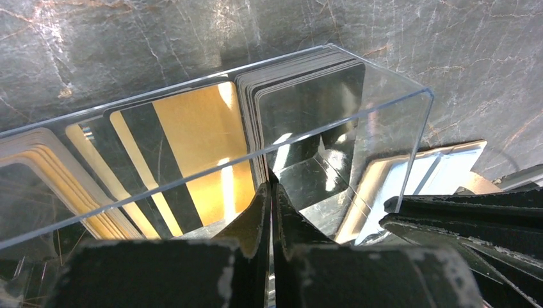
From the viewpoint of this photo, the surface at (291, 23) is 12.8 centimeters away.
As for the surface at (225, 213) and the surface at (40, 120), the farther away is the surface at (225, 213).
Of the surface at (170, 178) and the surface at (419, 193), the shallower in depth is the surface at (170, 178).
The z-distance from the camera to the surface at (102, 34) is 10.1 centimeters.
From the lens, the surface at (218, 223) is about 18.6 centimeters away.
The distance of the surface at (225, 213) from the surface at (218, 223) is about 1.0 centimeters.
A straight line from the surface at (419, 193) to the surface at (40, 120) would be 28.6 centimeters long.
